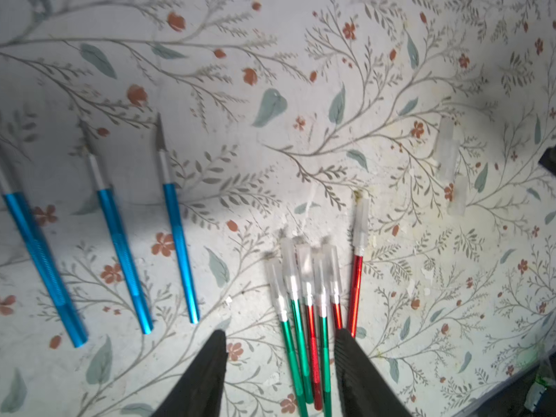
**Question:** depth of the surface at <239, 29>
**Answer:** 0.167m

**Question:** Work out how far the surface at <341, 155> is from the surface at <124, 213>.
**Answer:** 0.169m

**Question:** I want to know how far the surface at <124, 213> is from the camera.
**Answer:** 0.153m

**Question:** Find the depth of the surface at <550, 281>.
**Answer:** 0.320m

